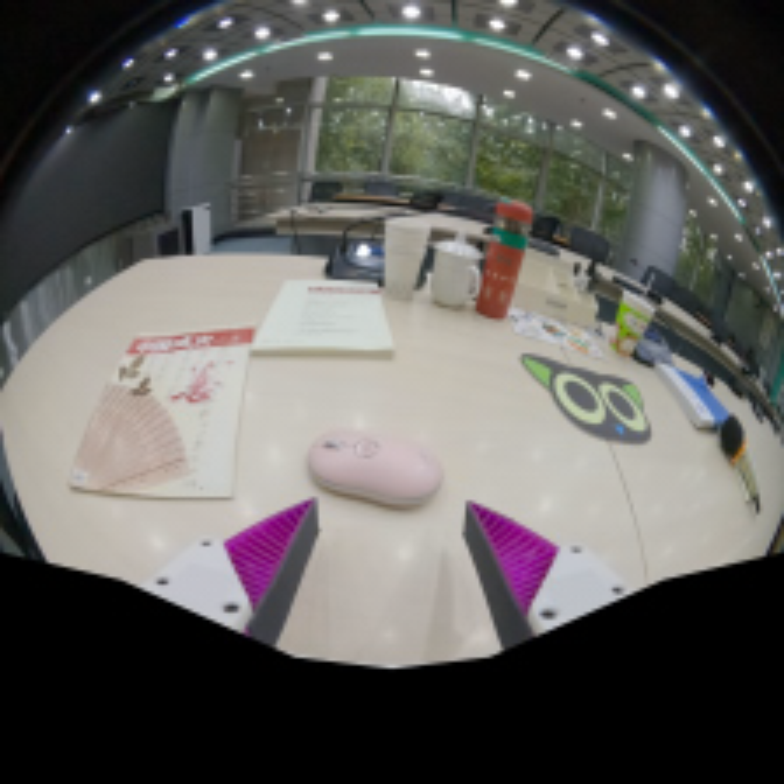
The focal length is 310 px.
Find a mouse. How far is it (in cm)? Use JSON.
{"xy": [383, 470], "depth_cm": 21.9}
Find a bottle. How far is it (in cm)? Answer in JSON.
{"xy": [512, 218], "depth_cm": 42.3}
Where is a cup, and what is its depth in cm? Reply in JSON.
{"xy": [404, 243], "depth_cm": 46.7}
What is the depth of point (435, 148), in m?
3.621
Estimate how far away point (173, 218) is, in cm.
280.9
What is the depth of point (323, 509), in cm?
21.4
